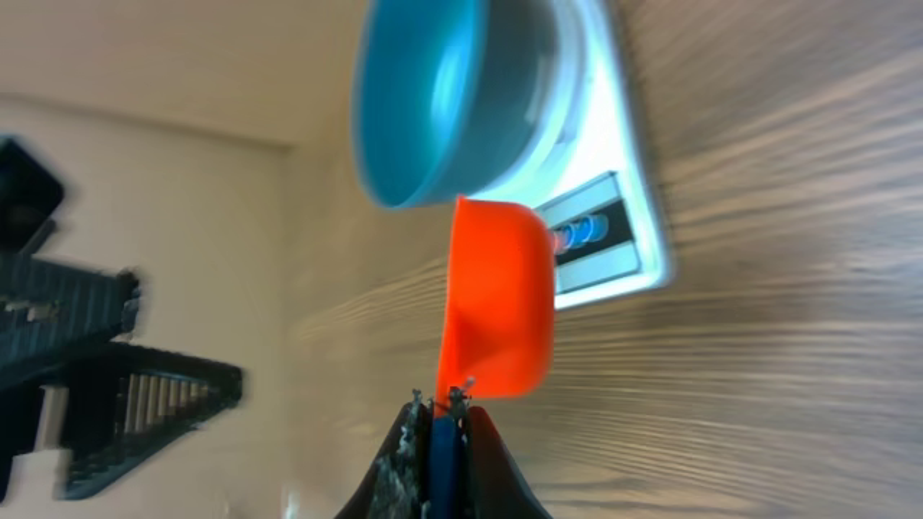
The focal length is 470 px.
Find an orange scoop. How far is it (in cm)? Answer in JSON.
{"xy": [498, 339], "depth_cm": 11.6}
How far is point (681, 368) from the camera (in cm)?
23.1
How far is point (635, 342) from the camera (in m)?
0.254
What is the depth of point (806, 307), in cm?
18.7
